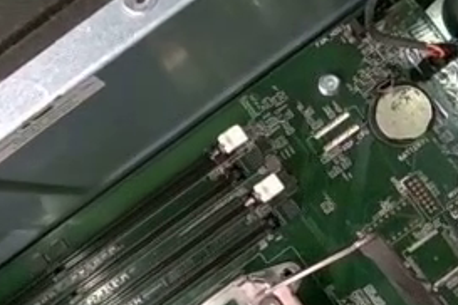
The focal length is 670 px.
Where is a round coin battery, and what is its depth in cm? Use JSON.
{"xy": [398, 109], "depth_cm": 23.3}
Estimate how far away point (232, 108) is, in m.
0.24
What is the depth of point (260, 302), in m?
0.23
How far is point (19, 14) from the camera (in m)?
0.09
